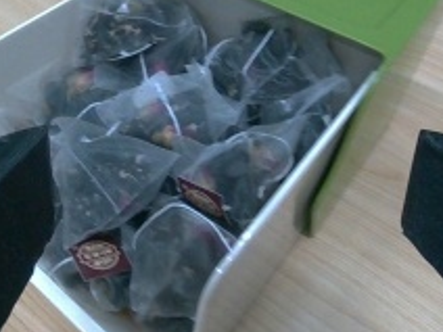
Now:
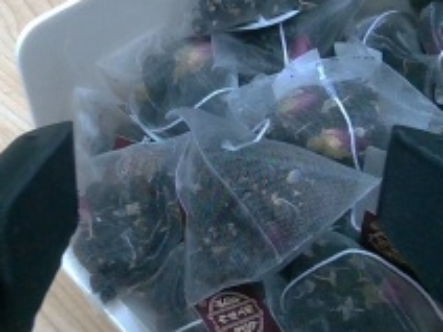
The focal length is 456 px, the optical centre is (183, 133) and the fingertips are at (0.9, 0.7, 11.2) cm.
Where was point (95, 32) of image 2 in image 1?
[4, 67]
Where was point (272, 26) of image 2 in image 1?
[135, 56]
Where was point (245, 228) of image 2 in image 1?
[102, 196]
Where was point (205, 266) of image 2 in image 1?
[77, 223]
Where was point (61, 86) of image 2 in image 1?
out of view
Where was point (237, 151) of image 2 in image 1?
[91, 142]
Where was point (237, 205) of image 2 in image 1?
[92, 180]
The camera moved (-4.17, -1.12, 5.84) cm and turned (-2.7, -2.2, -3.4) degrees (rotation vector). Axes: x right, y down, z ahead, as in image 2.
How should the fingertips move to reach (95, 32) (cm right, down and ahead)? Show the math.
In image 1: (4, 67)
Lens distortion: small
Corrected for the turn = (4, 67) rotated by (2.7, 2.2, 3.4) degrees = (27, 36)
Shift in x = 27 - 95 = -68 px
Pixels from centre = 27 - 183 = -156 px
Depth = (focal length × move right - pixels from centre × move ahead) / shift = (456 × (-4.17) - (-156) × 5.84) / (-68) = (-1901.52 - (-911.04)) / (-68) = -990.48 / (-68) = 14.6 cm
Right of the camera = (x - centre x) × depth / focal length = (95 - 183) × 14.6 / 456 = -2.8 cm
Down from the camera = (y - centre y) × depth / focal length = (32 - 133) × 14.6 / 456 = -3.2 cm
Offset = (right, down, depth) - fingertips = (-2.8, -3.2, 14.6) - (0.9, 0.7, 11.2) = (-3.7, -3.9, 3.4) cm
Between the fingers? no
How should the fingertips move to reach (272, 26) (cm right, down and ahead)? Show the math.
In image 1: (135, 56)
Lens distortion: small
Corrected for the turn = (135, 56) rotated by (2.7, 2.2, 3.4) degrees = (158, 32)
Shift in x = 158 - 272 = -114 px
Pixels from centre = 158 - 183 = -25 px
Depth = (focal length × move right - pixels from centre × move ahead) / shift = (456 × (-4.17) - (-25) × 5.84) / (-114) = (-1901.52 - (-146)) / (-114) = -1755.52 / (-114) = 15.4 cm
Right of the camera = (x - centre x) × depth / focal length = (272 - 183) × 15.4 / 456 = 3.0 cm
Down from the camera = (y - centre y) × depth / focal length = (26 - 133) × 15.4 / 456 = -3.6 cm
Offset = (right, down, depth) - fingertips = (3.0, -3.6, 15.4) - (0.9, 0.7, 11.2) = (2.1, -4.3, 4.2) cm
Between the fingers? no
